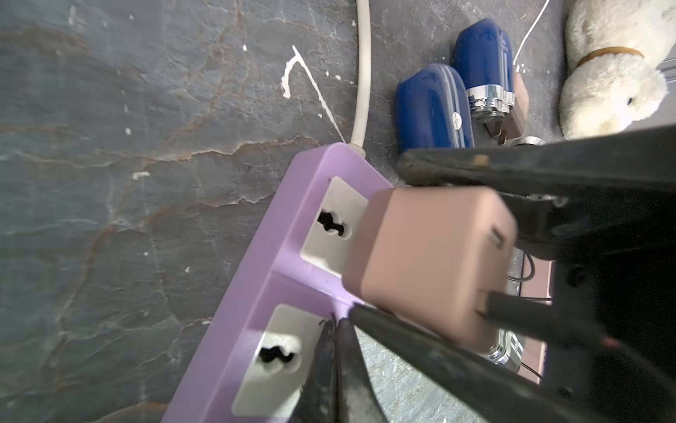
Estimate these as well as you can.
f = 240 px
Point (127, 234) appears at a camera distance of 81 millimeters.
Between the blue shaver at (483, 62) and point (317, 317), the more distant from the lens is the blue shaver at (483, 62).
Looking through the camera, point (606, 28) is about 355 millimeters away.
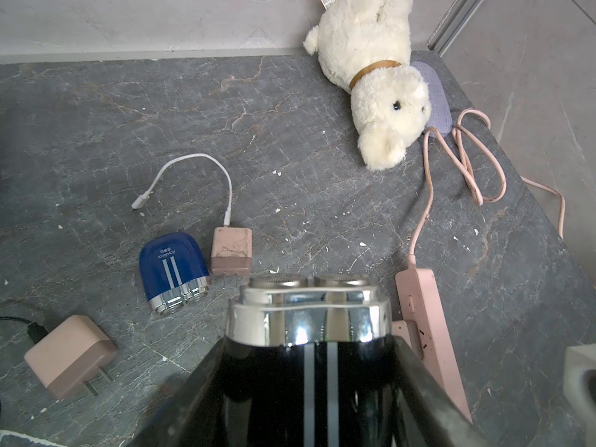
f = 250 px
Point (360, 170) appears at a camera distance of 377 millimeters.
Between point (510, 373) and the black electric shaver at (302, 328), the more distant from the lens is point (510, 373).
Looking through the camera, point (583, 79) is about 390 millimeters away.
